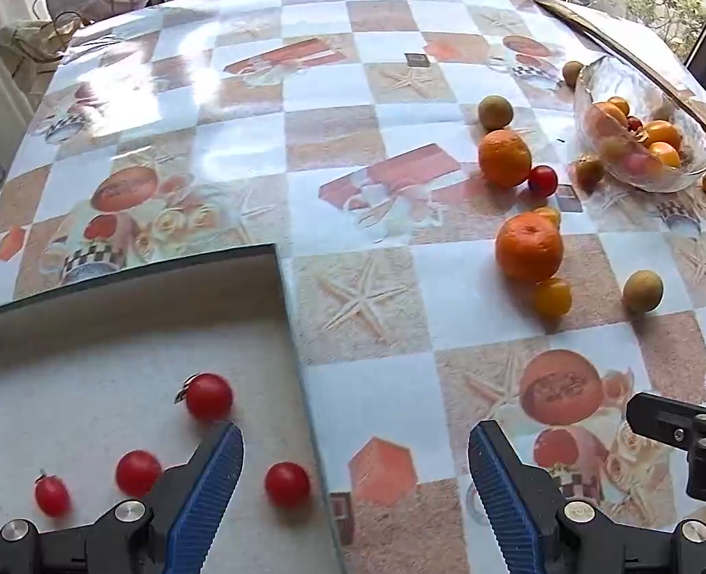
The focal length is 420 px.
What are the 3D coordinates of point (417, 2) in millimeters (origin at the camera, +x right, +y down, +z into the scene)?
(68, -309, 379)

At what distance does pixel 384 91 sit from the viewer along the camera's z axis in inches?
11.93

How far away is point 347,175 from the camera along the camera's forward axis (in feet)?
0.85

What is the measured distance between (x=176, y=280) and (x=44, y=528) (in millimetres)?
155

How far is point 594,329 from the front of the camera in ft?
0.70

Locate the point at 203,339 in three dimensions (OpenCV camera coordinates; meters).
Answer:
(-0.076, 0.026, 0.205)

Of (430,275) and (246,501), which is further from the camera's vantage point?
(430,275)

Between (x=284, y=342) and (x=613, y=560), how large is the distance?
0.17 m

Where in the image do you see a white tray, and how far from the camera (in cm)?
(76,356), 19.7 cm

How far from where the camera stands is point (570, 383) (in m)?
0.20

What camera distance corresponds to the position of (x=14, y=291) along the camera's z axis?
0.719 feet

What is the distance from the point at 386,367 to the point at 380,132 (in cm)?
16.6

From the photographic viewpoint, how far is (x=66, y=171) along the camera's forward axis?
0.27 meters

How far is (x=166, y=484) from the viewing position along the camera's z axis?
0.265ft

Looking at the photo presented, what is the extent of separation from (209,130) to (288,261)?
13.2cm

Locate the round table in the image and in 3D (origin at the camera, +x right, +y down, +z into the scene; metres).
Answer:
(213,75), at (-0.118, -0.182, 0.316)

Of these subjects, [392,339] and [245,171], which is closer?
[392,339]

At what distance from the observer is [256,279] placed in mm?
211

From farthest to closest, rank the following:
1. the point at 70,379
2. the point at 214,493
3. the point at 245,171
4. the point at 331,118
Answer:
the point at 331,118 → the point at 245,171 → the point at 70,379 → the point at 214,493
